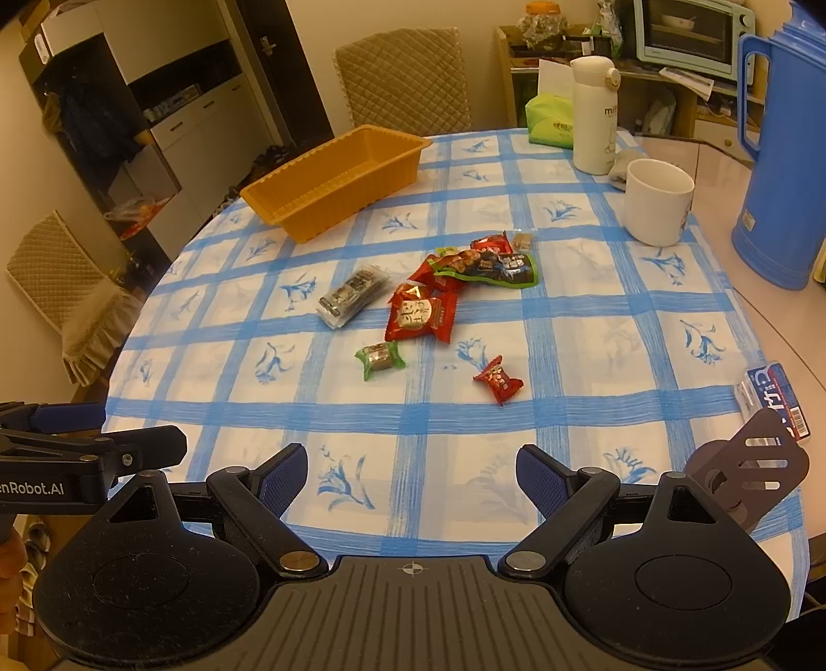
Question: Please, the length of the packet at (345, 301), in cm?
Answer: Roughly 8.5 centimeters at its longest.

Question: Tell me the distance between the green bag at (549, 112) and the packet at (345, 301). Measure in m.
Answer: ~0.484 meters

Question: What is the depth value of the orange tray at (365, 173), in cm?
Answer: I'd say 49.0 centimeters.

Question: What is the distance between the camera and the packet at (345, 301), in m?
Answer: Roughly 0.402 meters.

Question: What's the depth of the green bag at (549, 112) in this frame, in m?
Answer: Estimated at 0.531 meters.

